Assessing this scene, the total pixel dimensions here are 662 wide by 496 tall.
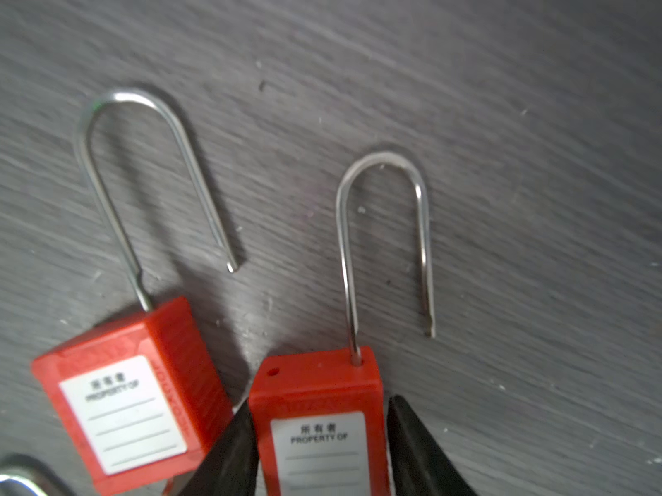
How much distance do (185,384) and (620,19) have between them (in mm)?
157

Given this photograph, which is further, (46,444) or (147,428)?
(46,444)

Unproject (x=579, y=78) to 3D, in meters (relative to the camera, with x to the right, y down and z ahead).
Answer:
(0.072, -0.046, 0.083)

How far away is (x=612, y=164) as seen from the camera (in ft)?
0.29

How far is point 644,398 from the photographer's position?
0.10 meters

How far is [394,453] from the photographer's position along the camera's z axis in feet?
0.28

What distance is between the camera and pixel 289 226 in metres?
0.09

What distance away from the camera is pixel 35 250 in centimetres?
9.0

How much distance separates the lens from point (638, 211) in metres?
0.09

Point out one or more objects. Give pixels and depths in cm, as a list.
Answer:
- red padlock (317, 377): 8.0 cm

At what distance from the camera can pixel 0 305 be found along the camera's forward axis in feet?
0.31

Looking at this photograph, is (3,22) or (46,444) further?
(46,444)

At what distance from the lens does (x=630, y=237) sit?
9.2 centimetres

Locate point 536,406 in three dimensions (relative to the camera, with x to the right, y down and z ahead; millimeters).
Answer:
(75, 55, 103)

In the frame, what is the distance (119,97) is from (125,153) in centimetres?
1.5

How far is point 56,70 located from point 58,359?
7.8cm

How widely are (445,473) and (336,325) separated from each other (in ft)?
0.15

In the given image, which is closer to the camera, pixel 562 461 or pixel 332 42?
pixel 332 42
